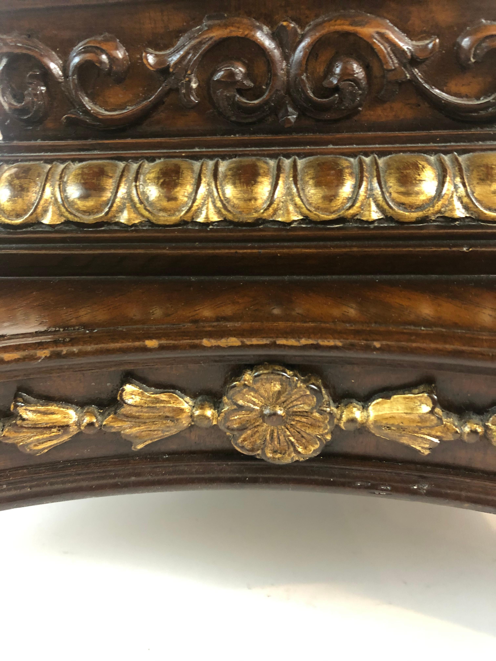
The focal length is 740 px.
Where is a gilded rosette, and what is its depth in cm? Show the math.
Pixel: (278, 415)
Edge pixels: (222, 404), (333, 425)
Size in pixels = √((333 − 222)² + (425 − 404)²) = 113 px
Actual size ≈ 4.5 cm
Distance from the camera = focal length × actual size ÷ size in pixels = 740 × 4.5 ÷ 113 = 29.5 cm
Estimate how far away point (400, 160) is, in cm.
29.6
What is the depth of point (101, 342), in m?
0.278
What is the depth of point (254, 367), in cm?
29.2
